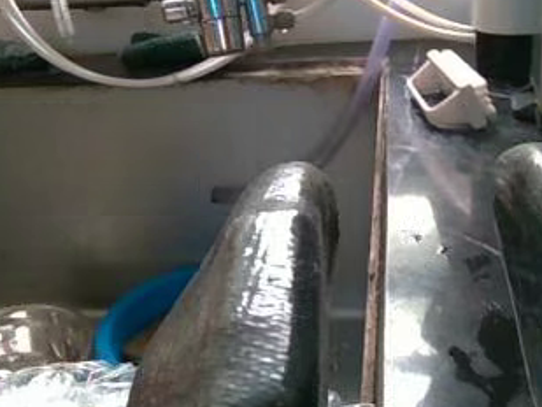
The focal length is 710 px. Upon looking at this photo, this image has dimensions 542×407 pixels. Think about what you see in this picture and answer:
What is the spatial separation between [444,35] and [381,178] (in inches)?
7.58

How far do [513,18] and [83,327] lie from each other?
16.48 inches

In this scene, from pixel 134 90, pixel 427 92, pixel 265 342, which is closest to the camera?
pixel 265 342

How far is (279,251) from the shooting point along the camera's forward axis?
70 millimetres

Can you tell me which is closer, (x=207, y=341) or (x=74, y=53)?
(x=207, y=341)

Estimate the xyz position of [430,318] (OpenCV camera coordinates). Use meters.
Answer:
(0.043, 0.031, 0.187)

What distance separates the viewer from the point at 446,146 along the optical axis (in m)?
0.318

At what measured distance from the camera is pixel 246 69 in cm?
52.3

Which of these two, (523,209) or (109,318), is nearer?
(523,209)

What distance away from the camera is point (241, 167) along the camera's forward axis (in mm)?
549

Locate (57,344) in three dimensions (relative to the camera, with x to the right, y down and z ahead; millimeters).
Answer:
(-174, 115, 575)

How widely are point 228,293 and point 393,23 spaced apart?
0.444m

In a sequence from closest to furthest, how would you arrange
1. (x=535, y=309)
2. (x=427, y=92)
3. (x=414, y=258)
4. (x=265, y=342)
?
1. (x=265, y=342)
2. (x=535, y=309)
3. (x=414, y=258)
4. (x=427, y=92)

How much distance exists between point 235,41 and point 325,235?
0.299 metres

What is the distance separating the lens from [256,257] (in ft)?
0.227

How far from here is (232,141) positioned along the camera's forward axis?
542 mm

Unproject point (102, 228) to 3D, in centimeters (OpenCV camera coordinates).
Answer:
(-14.2, 2.1, 59.1)

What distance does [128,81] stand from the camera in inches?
20.41

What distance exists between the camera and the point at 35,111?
561mm

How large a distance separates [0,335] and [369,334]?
45.1 centimetres

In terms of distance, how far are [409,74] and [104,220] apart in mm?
291

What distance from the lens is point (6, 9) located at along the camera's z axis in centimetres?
52.1

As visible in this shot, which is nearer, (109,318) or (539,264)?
(539,264)
